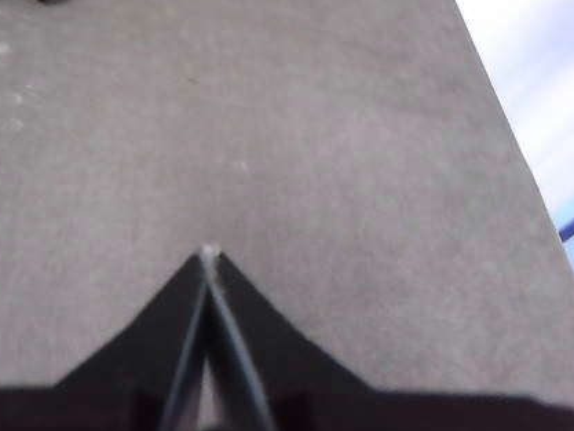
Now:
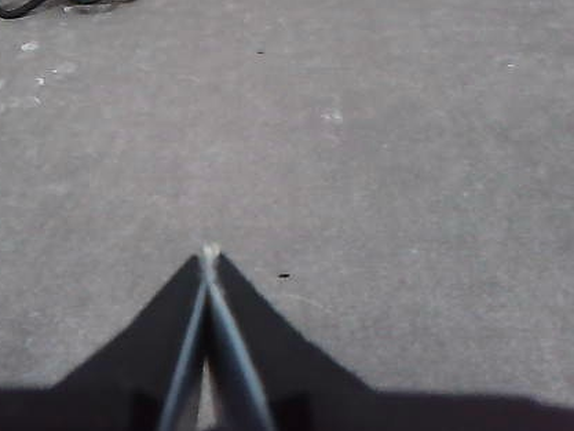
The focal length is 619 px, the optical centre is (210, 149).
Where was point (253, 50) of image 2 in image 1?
[187, 76]
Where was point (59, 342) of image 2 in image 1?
[70, 358]
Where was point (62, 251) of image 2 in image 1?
[62, 285]
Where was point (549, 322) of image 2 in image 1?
[340, 348]
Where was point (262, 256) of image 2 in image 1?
hidden
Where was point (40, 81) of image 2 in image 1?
[18, 99]
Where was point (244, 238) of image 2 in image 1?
hidden
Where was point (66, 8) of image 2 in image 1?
out of view
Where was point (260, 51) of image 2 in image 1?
[193, 79]
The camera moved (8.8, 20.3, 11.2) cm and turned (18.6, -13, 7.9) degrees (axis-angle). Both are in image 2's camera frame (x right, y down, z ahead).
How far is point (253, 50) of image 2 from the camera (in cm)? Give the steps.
Match in image 1: (187, 76)
Lens distortion: small
With the camera's turn undone = (187, 76) rotated by (-18.6, 13, -7.9) degrees = (335, 274)
Parallax in y = 274 − 50 = 224 px
Pixels from centre = 274 − 149 = 125 px
Depth = (focal length × move down − pixels from centre × move ahead) / parallax = (619 × 20.3 − 125 × 11.2) / 224 = (12565.7 − 1400) / 224 = 11165.7 / 224 = 49.8 cm
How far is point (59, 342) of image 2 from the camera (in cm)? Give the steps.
Match in image 1: (70, 358)
Lens distortion: small
With the camera's turn undone = (70, 358) rotated by (-18.6, 13, -7.9) degrees = (251, 623)
Parallax in y = 623 − 342 = 281 px
Pixels from centre = 623 − 149 = 474 px
Depth = (focal length × move down − pixels from centre × move ahead) / parallax = (619 × 20.3 − 474 × 11.2) / 281 = (12565.7 − 5308.8) / 281 = 7256.9 / 281 = 25.8 cm
